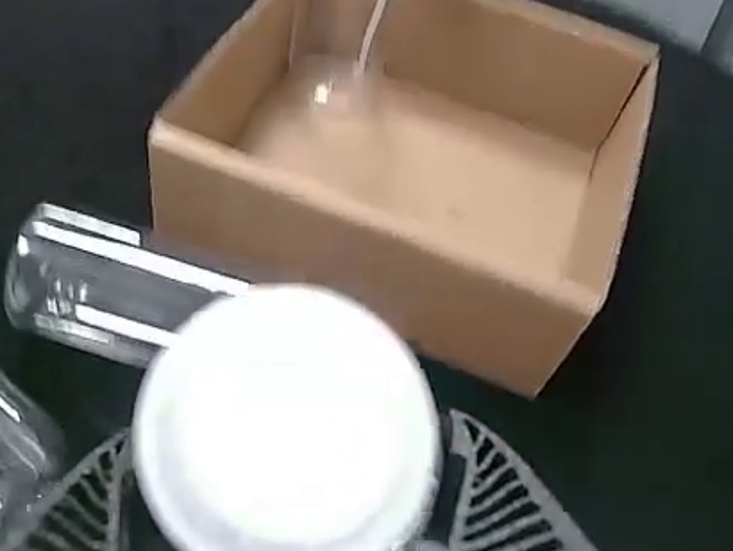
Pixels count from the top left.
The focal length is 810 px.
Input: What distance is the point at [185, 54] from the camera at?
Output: It's roughly 0.360 meters from the lens.
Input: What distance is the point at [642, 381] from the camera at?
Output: It's roughly 0.299 meters from the lens.
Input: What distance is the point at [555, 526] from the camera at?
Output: It's roughly 0.099 meters from the lens.
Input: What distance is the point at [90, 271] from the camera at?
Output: It's roughly 0.258 meters from the lens.
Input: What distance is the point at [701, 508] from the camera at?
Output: It's roughly 0.273 meters from the lens.
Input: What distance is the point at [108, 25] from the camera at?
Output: It's roughly 0.363 meters from the lens.
